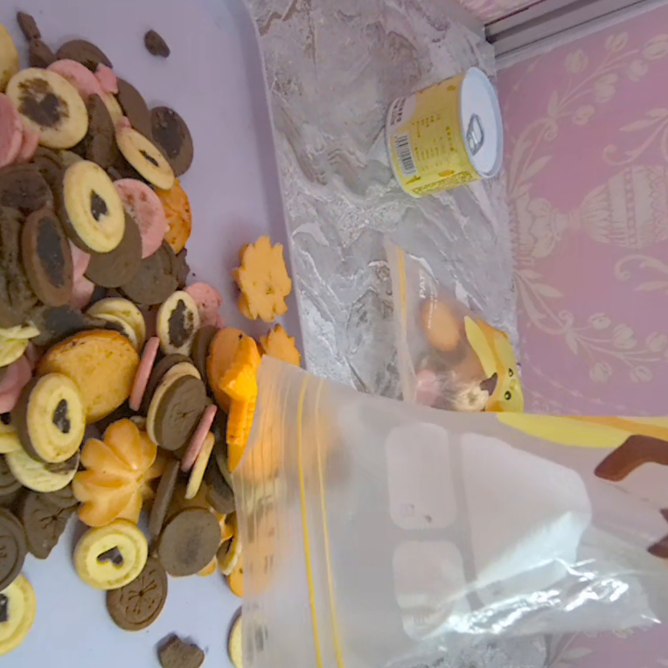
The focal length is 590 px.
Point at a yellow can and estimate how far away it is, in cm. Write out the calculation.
Position in the image: (446, 120)
Edges: (388, 149), (501, 116)
Apparent size = √((501 - 388)² + (149 - 116)²) = 118 px
True size ≈ 9.3 cm
Distance = focal length × true size / apparent size = 590 × 9.3 / 118 = 46.5 cm
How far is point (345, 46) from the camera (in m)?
0.421
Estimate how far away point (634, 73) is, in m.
0.615
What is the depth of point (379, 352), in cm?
44.0
